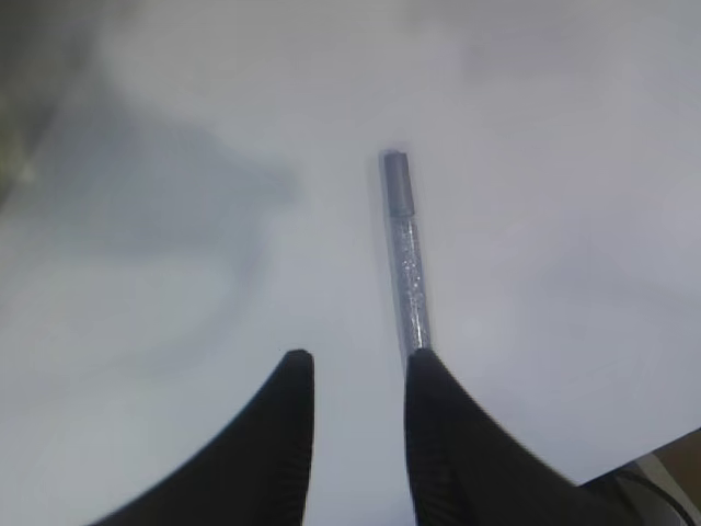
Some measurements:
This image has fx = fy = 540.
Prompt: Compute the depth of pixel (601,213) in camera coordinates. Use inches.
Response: 11.6 inches.

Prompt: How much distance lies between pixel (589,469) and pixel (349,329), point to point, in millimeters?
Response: 158 millimeters.

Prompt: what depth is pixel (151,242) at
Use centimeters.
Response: 27.4 centimeters.

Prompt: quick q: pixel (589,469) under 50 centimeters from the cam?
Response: Yes.

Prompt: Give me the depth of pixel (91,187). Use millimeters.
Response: 270 millimeters.

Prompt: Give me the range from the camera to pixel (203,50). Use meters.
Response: 0.271 meters.

